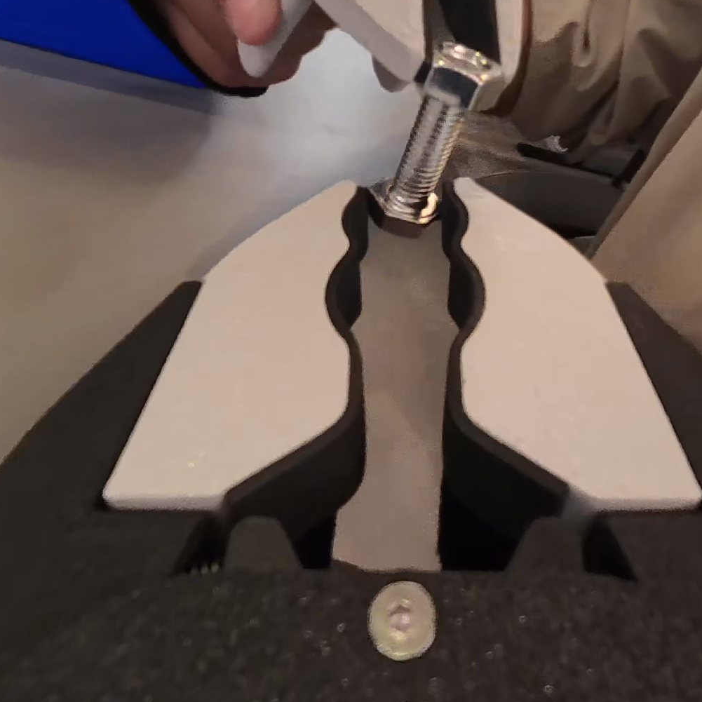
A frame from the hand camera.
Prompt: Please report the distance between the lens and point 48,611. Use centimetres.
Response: around 6.3 centimetres

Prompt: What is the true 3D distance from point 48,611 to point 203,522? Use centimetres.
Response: around 1.5 centimetres

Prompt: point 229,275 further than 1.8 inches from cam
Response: yes

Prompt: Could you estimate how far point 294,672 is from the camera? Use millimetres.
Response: around 54 millimetres

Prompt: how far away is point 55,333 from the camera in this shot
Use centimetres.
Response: around 23.3 centimetres

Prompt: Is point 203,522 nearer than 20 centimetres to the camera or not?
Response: yes

